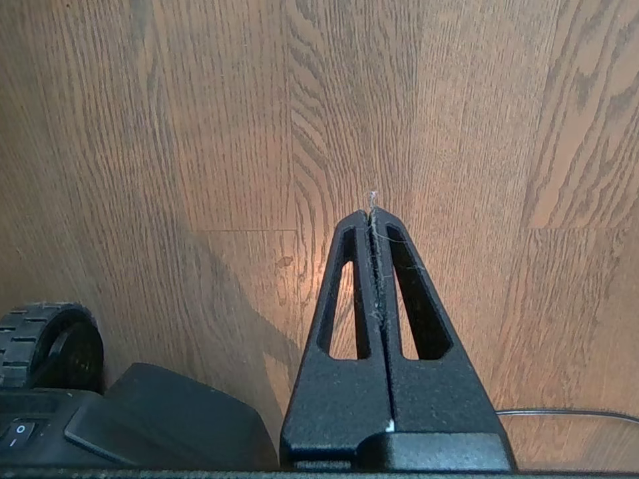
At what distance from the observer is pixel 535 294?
49.6 centimetres

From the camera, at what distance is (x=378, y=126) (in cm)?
43.0

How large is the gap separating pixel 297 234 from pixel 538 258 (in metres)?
0.27

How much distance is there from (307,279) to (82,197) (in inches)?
10.33

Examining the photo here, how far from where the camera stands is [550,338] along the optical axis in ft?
1.70

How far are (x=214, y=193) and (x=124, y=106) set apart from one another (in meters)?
0.12

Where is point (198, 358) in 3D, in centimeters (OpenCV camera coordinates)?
(-15.6, 15.4, 56.0)

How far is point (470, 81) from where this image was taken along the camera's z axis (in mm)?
408

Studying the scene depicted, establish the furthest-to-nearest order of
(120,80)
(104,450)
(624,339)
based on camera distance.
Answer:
(624,339), (120,80), (104,450)

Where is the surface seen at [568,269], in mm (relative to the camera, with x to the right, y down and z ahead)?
(285, 34, 481)

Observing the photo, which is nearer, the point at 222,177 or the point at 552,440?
the point at 222,177

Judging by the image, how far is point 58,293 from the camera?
0.53m

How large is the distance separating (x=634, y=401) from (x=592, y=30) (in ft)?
1.58

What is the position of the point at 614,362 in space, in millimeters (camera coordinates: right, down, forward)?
(378, 157, 534)

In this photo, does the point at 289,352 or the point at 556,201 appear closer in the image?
the point at 556,201

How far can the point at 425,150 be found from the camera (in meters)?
0.44

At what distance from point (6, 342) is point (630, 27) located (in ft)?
2.19

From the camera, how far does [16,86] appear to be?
0.43 meters

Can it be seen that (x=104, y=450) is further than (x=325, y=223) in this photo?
No

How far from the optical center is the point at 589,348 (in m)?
0.52

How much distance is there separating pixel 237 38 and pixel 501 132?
27.2 centimetres

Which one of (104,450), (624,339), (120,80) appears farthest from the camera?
(624,339)

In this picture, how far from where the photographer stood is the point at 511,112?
41.7 cm
